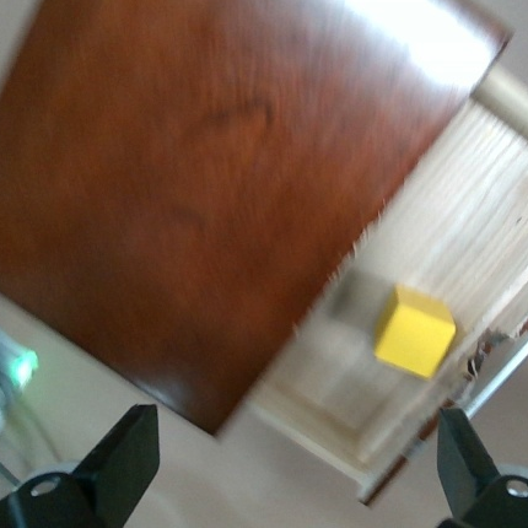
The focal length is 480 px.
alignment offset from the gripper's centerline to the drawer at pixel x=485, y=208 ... right by 13.6 centimetres; up by 6.7 centimetres
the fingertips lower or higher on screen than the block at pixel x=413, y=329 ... lower
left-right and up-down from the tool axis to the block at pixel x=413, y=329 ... right by 7.3 centimetres; down by 2.4 centimetres
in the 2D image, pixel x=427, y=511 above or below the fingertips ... below
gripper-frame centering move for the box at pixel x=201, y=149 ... left by 7.2 centimetres; up by 10.7 centimetres
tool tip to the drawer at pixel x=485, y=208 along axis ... 22.7 centimetres
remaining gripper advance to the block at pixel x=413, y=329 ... 19.4 centimetres
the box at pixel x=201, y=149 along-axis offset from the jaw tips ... 15.2 centimetres
